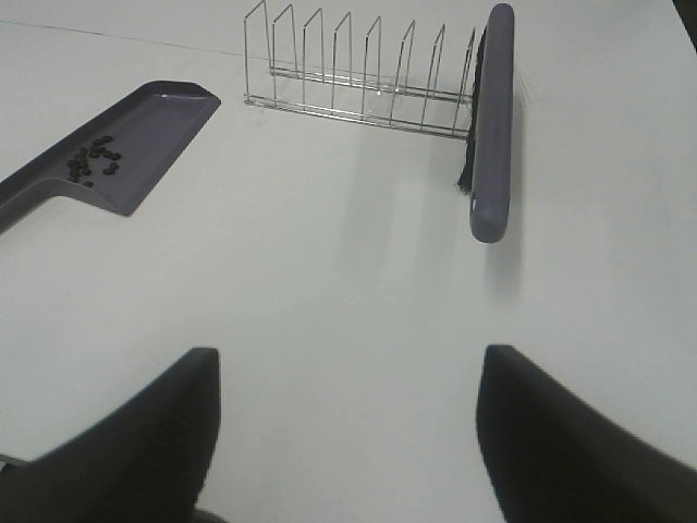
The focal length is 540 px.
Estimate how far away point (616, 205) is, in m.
0.566
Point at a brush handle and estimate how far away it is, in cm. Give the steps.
Pixel: (490, 202)
Endpoints: (477, 122), (511, 124)
Size in the image = √((511 − 477)² + (124 − 122)²) = 34 px
Physical size ≈ 2.7 cm
Distance = focal length × physical size / size in the image = 540 × 2.7 / 34 = 42.9 cm
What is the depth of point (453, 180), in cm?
58.7
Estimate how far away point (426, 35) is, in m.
0.827
